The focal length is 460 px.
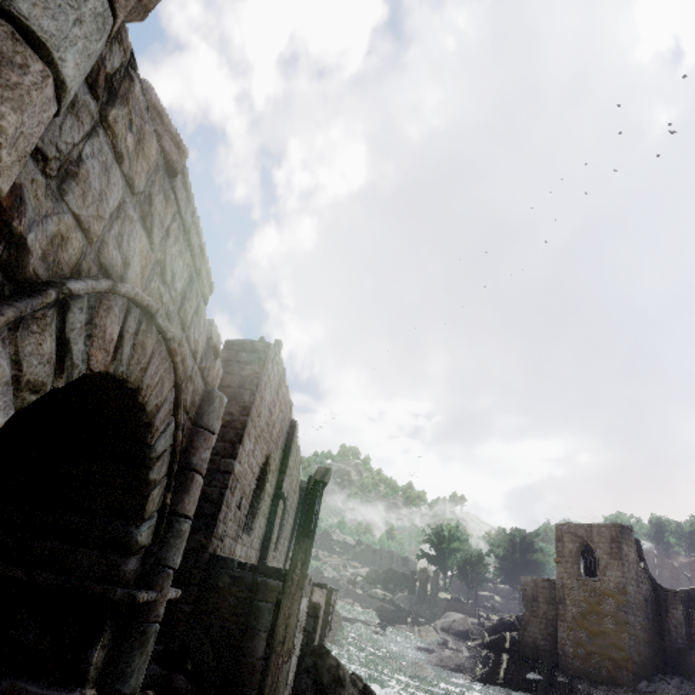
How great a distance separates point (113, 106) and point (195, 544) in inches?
371

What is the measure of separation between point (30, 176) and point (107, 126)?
0.83 meters

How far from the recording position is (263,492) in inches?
688

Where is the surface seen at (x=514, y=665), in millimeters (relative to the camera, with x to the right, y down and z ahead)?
(14088, 27103, 38812)

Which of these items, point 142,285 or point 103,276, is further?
point 142,285

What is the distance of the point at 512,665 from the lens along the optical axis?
1528 inches

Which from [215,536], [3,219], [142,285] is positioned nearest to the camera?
[3,219]

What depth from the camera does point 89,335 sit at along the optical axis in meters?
3.25

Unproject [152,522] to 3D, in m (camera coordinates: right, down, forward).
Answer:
(-2.45, 2.20, 5.61)

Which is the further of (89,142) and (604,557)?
(604,557)

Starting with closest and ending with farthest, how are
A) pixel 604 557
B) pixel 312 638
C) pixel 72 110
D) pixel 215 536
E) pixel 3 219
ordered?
pixel 3 219 < pixel 72 110 < pixel 215 536 < pixel 312 638 < pixel 604 557

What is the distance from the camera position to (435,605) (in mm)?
63029

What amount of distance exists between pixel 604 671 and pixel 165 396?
43030mm

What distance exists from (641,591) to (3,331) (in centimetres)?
4607

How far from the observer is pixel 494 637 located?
43267 mm

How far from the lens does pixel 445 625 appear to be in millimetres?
48311

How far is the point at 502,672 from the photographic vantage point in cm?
3693

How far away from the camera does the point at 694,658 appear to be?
32.6 metres

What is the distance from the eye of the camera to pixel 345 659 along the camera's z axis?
28615 millimetres

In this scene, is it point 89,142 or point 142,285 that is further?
point 142,285

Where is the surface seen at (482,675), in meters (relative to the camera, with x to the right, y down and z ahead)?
(10.58, 25.91, 35.88)

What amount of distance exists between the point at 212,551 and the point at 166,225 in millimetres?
8548

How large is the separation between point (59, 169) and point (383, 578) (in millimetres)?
85552
